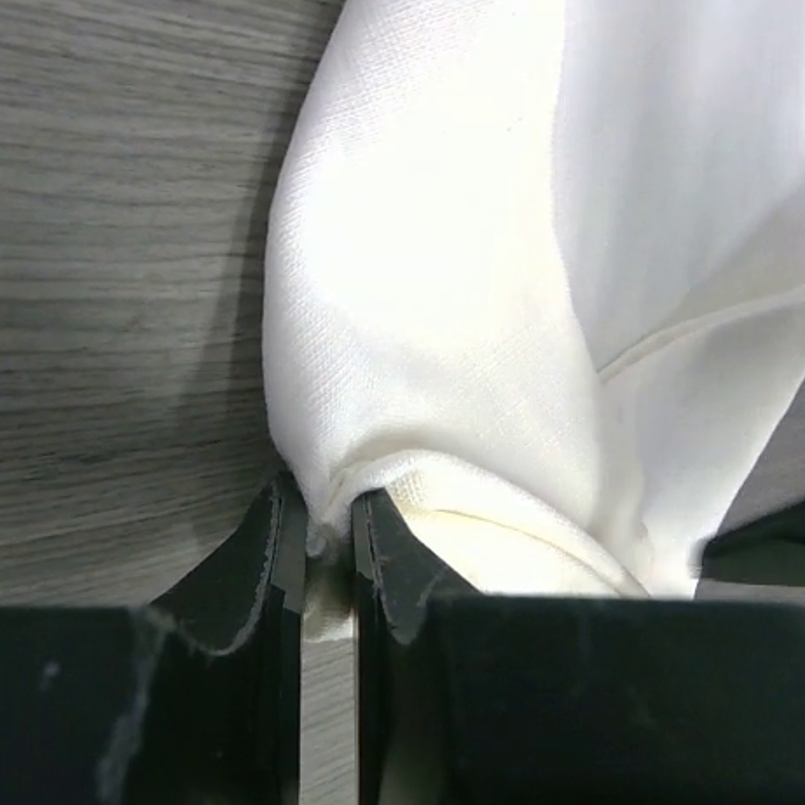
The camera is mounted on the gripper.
Q: Relative to the hand, does the napkin at (516, 282) fall on the left or right?
A: Right
Q: Find the distance between the napkin at (516, 282) and the camera.
A: 0.188 metres
